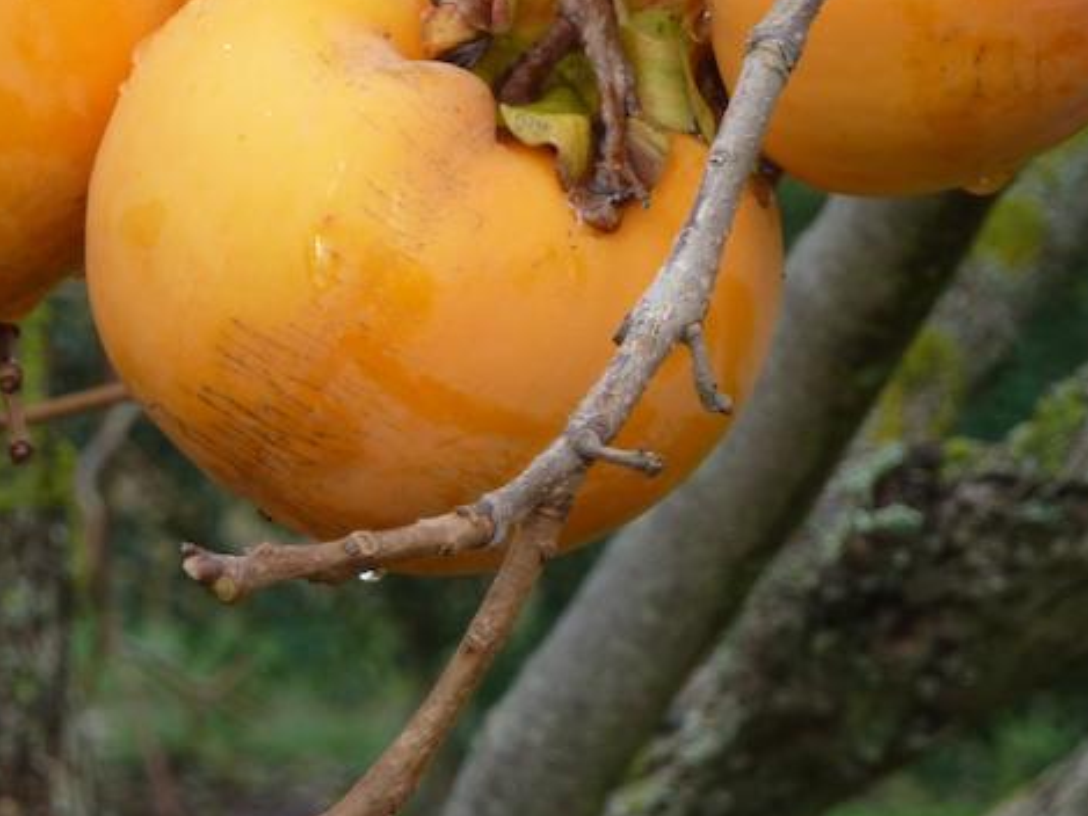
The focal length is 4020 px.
The longest visible dimension of the unripe persimmon @ (379, 260) is 7.0 cm.
The camera sees the green calyx @ (537, 42) at a depth of 43.0 cm.
The unripe persimmon @ (379, 260) lies at roughly 40.7 cm from the camera.
